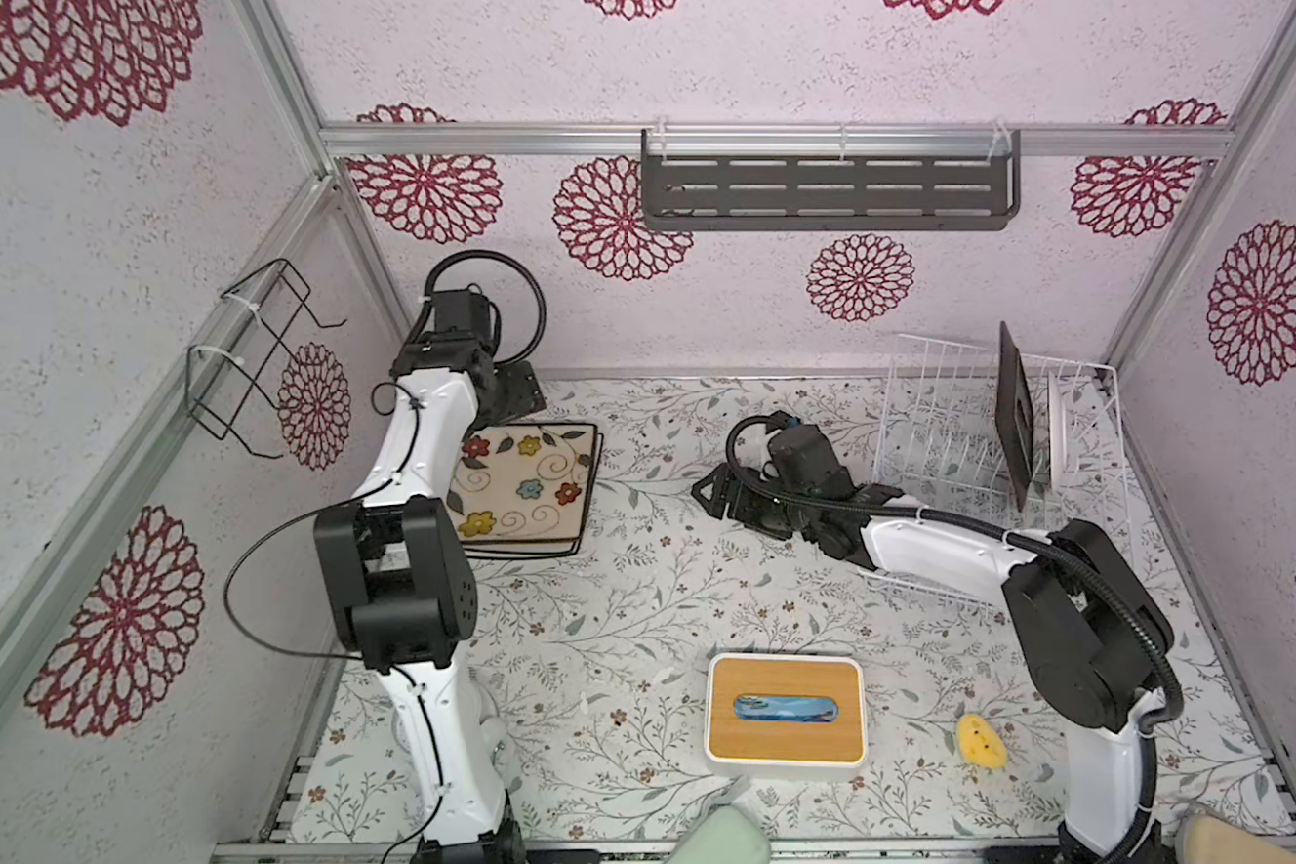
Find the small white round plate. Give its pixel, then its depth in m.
(1058, 426), 0.985 m
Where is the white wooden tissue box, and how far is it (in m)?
(762, 711), 0.858 m
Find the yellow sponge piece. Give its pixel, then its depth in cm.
(978, 741), 83.3 cm
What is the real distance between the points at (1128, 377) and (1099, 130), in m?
0.464
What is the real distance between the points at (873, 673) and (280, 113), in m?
1.007
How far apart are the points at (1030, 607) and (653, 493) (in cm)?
65.7
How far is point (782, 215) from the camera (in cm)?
94.9
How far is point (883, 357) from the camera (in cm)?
128.5
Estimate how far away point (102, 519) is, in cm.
60.6
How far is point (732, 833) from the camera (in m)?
0.760
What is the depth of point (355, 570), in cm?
54.4
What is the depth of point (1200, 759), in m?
0.850
